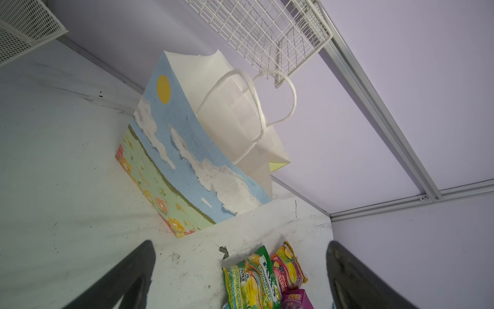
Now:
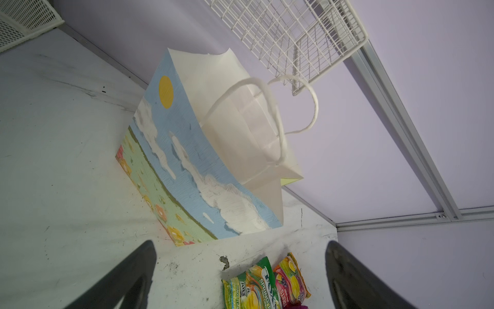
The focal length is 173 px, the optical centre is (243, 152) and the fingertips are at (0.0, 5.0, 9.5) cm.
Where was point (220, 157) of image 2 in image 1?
[214, 142]
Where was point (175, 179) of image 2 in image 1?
[175, 168]
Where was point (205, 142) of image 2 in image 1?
[201, 130]
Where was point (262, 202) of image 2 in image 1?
[253, 181]
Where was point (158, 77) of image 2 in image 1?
[156, 76]
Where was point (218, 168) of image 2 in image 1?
[213, 152]
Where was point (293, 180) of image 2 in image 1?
[281, 165]
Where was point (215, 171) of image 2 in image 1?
[210, 155]
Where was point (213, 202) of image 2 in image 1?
[210, 185]
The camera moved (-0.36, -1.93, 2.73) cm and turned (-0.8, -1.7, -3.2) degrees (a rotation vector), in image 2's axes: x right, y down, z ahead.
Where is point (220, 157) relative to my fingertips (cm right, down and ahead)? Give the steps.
In image 1: (214, 142)
Lens distortion: small
With the camera's turn undone = (214, 142) rotated by (0.8, 1.7, 3.2) degrees = (220, 138)
Disparity in y = 138 − 157 = -19 px
Pixels from centre = 138 − 152 = -14 px
Depth = (focal length × move down − pixels from centre × move ahead) / disparity = (173 × (-1.93) − (-14) × 2.73) / (-19) = (-333.89 − (-38.22)) / (-19) = -295.67 / (-19) = 15.6 cm
Right of the camera = (x − centre x) × depth / focal length = (220 − 243) × 15.6 / 173 = -2.1 cm
Down from the camera = (y − centre y) × depth / focal length = (157 − 152) × 15.6 / 173 = 0.5 cm
From the fingertips = (right, down, depth) − fingertips = (-2.1, 0.5, 15.6) − (0.0, 5.0, 9.5) = (-2.1, -4.5, 6.1) cm
Between the fingers? no
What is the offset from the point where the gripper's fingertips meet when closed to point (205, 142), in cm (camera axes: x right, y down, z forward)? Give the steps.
In image 1: (201, 130)
Lens distortion: small
With the camera's turn undone = (201, 130) rotated by (0.8, 1.7, 3.2) degrees = (208, 126)
Disparity in y = 126 − 142 = -16 px
Pixels from centre = 126 − 152 = -26 px
Depth = (focal length × move down − pixels from centre × move ahead) / disparity = (173 × (-1.93) − (-26) × 2.73) / (-16) = (-333.89 − (-70.98)) / (-16) = -262.91 / (-16) = 16.4 cm
Right of the camera ≈ -3.5 cm
Down from the camera ≈ -0.8 cm
From the fingertips = (right, down, depth) − fingertips = (-3.5, -0.8, 16.4) − (0.0, 5.0, 9.5) = (-3.5, -5.8, 6.9) cm
Between the fingers? no
